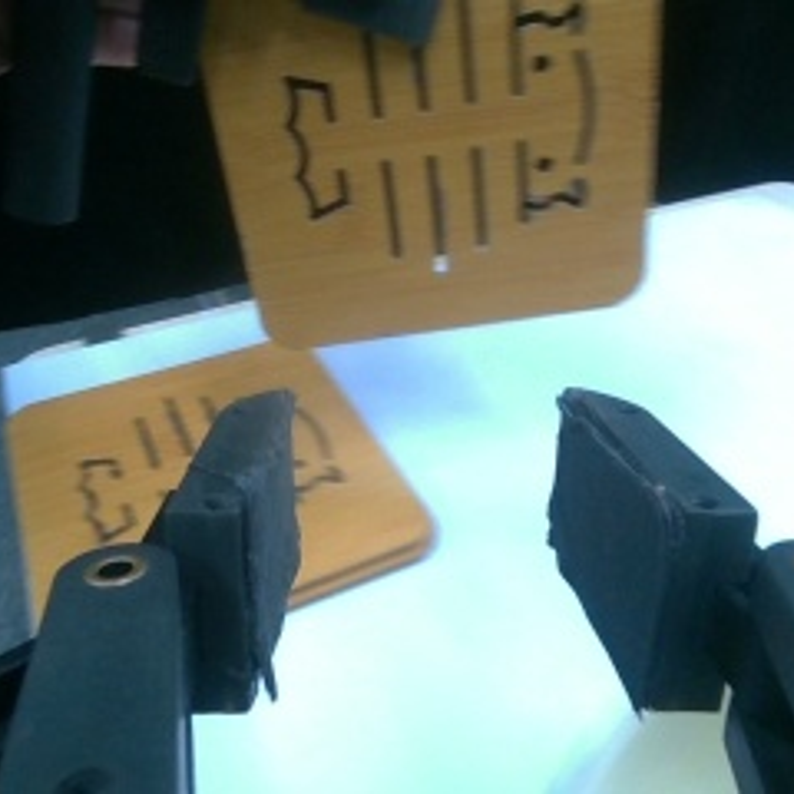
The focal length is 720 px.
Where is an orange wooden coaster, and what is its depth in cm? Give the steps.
Location: (441, 163)
Edge pixels: (226, 173), (650, 173)
Span in the image = 650 - 226 = 424 px
Actual span ≈ 14.1 cm
Depth = focal length × actual span / span in the image = 720 × 14.1 / 424 = 23.9 cm
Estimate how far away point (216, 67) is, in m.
0.224
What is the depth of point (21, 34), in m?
0.218
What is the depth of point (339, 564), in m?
0.252
